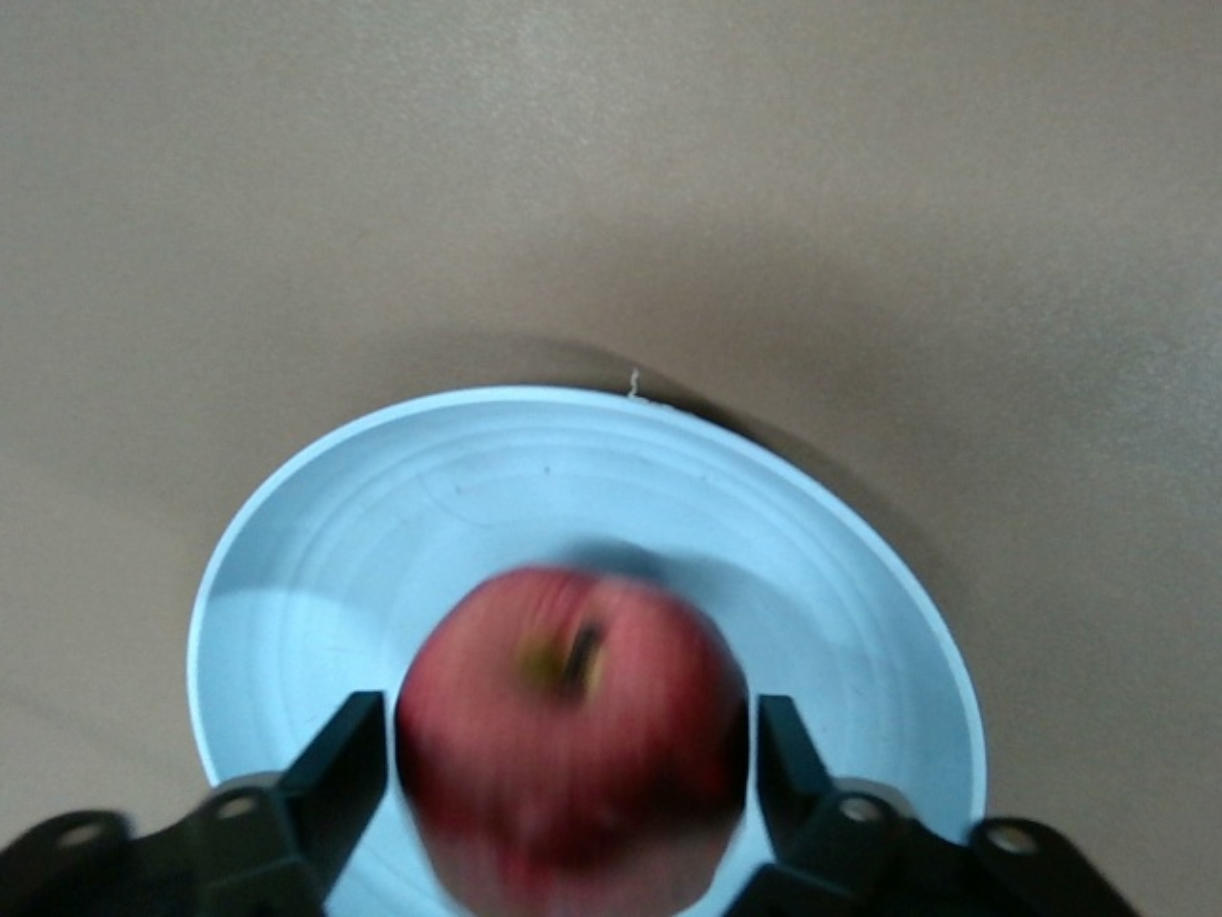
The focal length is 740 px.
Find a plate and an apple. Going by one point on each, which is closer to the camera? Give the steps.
Plate: at (440, 491), depth ≈ 18.5 cm
Apple: at (569, 711), depth ≈ 12.9 cm
Compare the depths: 12.9 < 18.5
Closer to the camera: apple
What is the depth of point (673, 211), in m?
0.16
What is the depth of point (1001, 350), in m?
0.16
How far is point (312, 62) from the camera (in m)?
0.16
